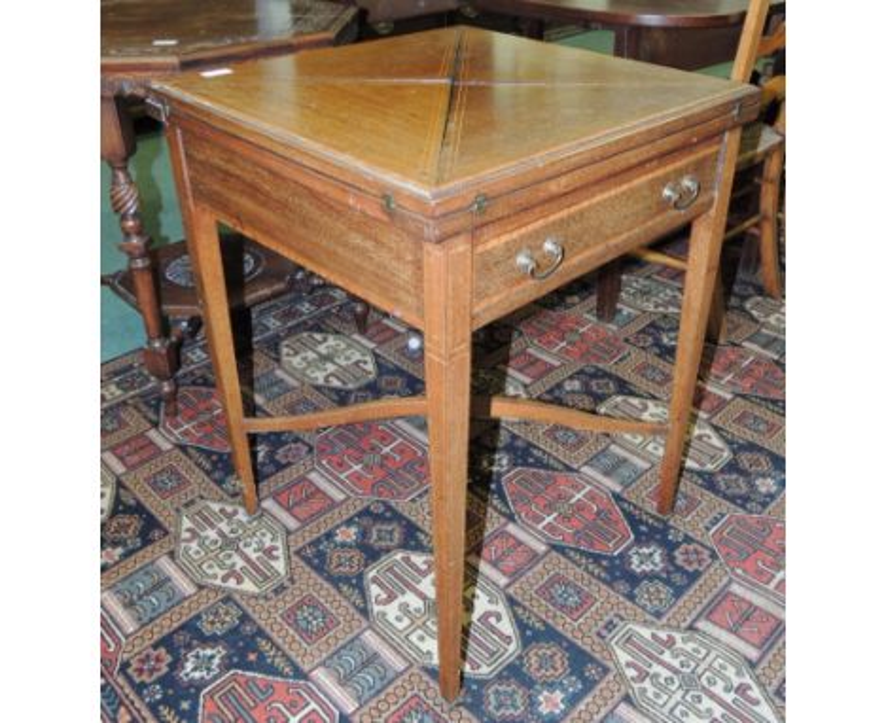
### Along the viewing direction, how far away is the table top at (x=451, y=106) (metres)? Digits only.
1.596

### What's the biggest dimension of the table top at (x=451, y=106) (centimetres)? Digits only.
75.7

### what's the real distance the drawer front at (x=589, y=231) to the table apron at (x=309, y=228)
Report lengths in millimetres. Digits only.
359

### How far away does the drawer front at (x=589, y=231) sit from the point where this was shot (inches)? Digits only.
61.6

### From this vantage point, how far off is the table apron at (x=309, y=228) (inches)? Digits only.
62.2

